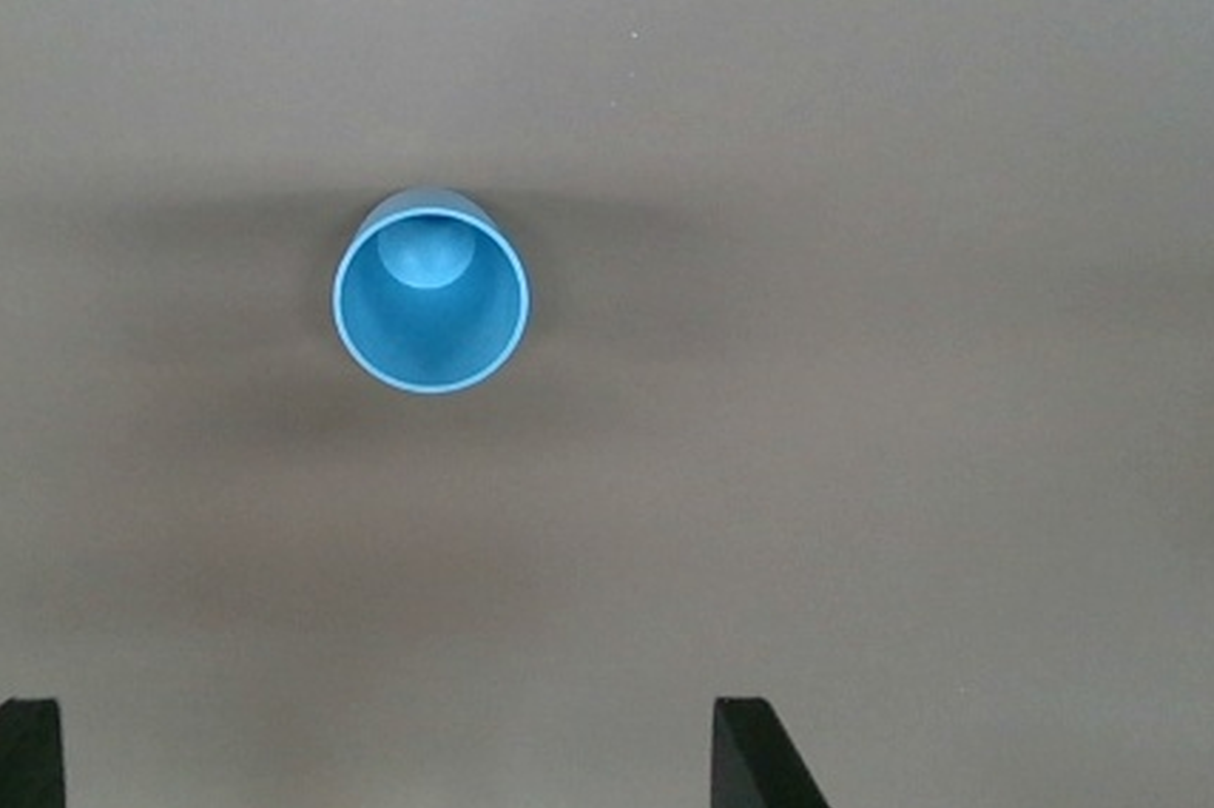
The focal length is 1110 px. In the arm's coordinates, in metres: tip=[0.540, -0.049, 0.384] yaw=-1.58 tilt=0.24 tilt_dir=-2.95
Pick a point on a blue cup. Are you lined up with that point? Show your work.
Blue cup: at (430, 297)
Spot straight below the gripper: (398, 210)
Gap right in the image ≈ 0.015 m
Gap up in the image ≈ -0.058 m
Image right, in the arm's axes = (cos(yaw), sin(yaw)) = (cos(-1.58), sin(-1.58)) = (-0.009, -1.000)
Image up, in the arm's axes = (-sin(yaw), cos(yaw)) = (1.000, -0.009)
Move = gap right * image right + gap up * image up = 0.015 * (-0.009, -1.000) + (-0.058) * (1.000, -0.009) = (-0.058, -0.014) m
New position = tip + move = (0.540, -0.049) + (-0.058, -0.014) = (0.482, -0.063) m
Length of the move = sqrt((-0.058)^2 + (-0.014)^2) = 0.060 m
Lined up (within 0.02 m)? 0.060 >= 0.02, so no
